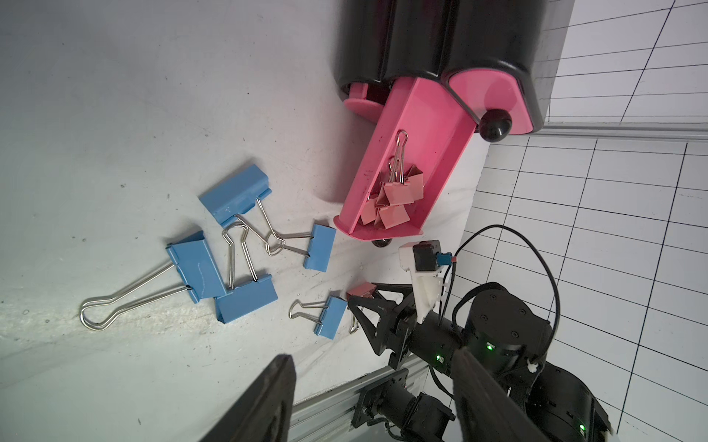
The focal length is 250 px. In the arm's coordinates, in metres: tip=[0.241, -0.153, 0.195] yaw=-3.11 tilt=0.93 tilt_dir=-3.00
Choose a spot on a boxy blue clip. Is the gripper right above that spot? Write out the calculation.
Boxy blue clip: at (333, 307)
Going straight down, the gripper lands at: (189, 242)
Gap right in the image ≈ 0.142 m
Gap up in the image ≈ -0.151 m
Image right, in the arm's axes = (cos(yaw), sin(yaw)) = (cos(-3.11), sin(-3.11)) = (-1.000, -0.032)
Image up, in the arm's axes = (-sin(yaw), cos(yaw)) = (0.032, -1.000)
Move = gap right × image right + gap up × image up = 0.142 × (-1.000, -0.032) + (-0.151) × (0.032, -1.000) = (-0.147, 0.146) m
Target = tip + move = (0.241, -0.153) + (-0.147, 0.146) = (0.094, -0.007) m
Distance to move = √((-0.147)² + 0.146²) = 0.207 m
Lined up (within 0.02 m)? 0.207 ≥ 0.02, so no
